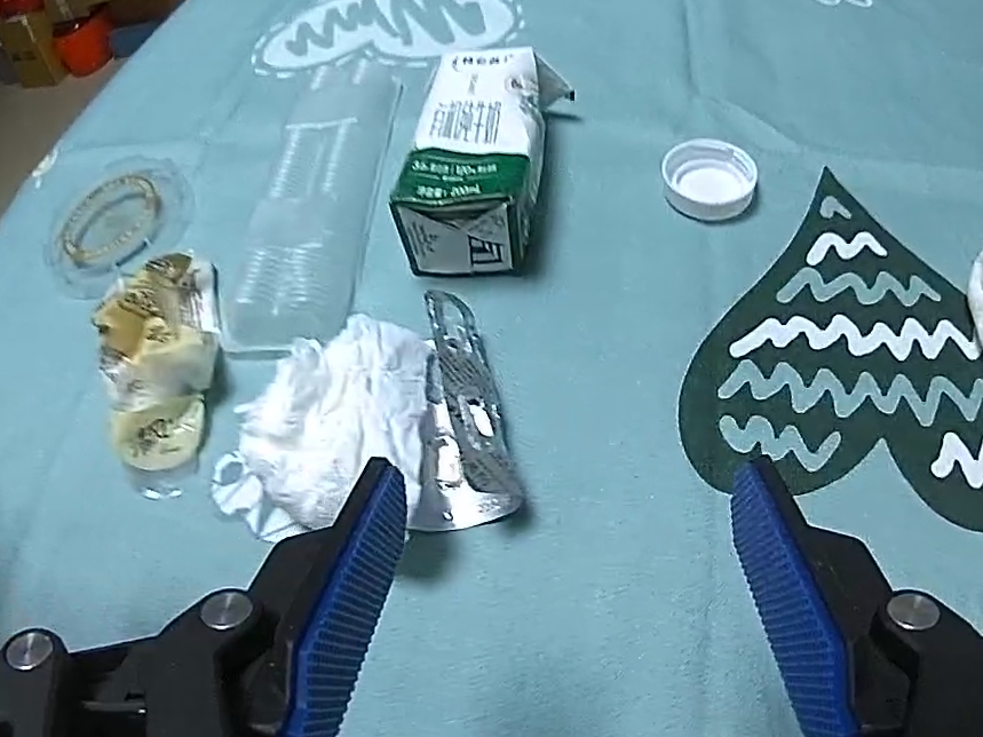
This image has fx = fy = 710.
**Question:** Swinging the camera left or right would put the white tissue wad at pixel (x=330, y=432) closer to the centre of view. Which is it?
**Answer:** left

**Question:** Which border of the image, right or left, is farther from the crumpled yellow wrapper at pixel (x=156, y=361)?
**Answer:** right

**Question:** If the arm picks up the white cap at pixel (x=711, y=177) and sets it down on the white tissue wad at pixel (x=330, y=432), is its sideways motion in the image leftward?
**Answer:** yes

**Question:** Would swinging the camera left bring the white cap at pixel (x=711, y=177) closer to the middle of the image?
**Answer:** no

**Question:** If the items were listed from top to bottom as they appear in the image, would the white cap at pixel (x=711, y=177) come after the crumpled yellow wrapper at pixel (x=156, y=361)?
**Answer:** no

